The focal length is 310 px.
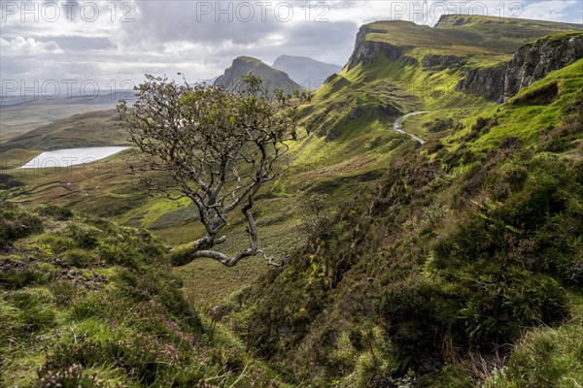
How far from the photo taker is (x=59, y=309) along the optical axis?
628cm

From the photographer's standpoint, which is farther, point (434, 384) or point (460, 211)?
point (460, 211)

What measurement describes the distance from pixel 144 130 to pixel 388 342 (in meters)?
14.7

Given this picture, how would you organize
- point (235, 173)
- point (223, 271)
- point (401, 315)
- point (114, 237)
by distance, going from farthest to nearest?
point (223, 271)
point (235, 173)
point (114, 237)
point (401, 315)

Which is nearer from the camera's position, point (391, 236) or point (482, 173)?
point (482, 173)

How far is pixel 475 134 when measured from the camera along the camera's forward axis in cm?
2036

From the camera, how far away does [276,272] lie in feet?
122

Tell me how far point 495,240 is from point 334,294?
1210 cm

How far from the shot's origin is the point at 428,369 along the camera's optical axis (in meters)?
7.84

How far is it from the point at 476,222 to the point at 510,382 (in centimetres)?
635

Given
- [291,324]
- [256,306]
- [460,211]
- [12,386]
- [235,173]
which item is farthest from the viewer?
[256,306]

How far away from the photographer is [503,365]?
21.0ft

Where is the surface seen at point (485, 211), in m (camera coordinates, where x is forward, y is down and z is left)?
(10.38, 0.60, -6.48)

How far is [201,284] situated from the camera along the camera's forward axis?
5331 cm

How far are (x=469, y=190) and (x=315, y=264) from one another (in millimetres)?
17335

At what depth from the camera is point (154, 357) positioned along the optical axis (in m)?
5.00

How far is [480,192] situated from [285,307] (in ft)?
57.4

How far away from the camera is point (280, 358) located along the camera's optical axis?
17.8 m

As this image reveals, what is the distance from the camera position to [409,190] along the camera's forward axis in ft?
67.9

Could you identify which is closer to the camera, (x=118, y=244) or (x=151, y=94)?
(x=118, y=244)

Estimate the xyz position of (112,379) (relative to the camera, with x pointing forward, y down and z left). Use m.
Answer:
(4.05, 2.42, 2.34)

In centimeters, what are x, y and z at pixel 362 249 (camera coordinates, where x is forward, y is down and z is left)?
(2084, 375, -479)

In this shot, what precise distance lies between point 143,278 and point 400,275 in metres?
9.32
